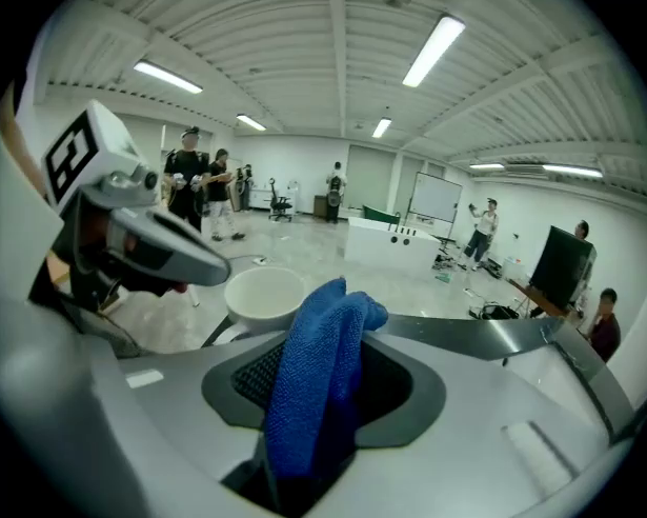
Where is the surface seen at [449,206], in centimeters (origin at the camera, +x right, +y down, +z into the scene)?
(284.2, -116.0, 290.7)

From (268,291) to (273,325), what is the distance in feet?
0.184

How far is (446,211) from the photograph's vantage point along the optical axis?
296.0 centimetres

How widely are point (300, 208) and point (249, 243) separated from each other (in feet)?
9.076

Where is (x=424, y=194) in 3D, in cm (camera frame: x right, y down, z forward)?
(217.4, -138.7, 292.4)

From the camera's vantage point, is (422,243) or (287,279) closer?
(287,279)

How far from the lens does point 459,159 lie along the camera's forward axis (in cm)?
316.4

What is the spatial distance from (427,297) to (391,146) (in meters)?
4.462

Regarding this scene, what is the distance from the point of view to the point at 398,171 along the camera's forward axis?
427.3 centimetres

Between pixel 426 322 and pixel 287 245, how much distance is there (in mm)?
2674

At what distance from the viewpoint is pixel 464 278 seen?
2304 mm

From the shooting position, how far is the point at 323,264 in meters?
2.305

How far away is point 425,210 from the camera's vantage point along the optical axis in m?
3.047

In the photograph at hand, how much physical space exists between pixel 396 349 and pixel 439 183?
4013 mm

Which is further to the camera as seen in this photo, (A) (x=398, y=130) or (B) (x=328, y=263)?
(A) (x=398, y=130)

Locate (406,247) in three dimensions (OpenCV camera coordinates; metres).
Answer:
(1.264, -0.164, 2.247)

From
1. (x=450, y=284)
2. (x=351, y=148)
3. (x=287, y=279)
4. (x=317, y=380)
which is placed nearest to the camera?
(x=317, y=380)

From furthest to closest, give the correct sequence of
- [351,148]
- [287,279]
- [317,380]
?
[351,148] > [287,279] > [317,380]

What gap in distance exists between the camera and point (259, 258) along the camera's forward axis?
225.8cm

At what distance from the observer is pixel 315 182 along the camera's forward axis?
4.646 metres

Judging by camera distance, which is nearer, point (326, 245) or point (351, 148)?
point (326, 245)

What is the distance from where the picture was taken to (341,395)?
75 mm

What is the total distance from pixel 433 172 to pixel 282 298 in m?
6.061
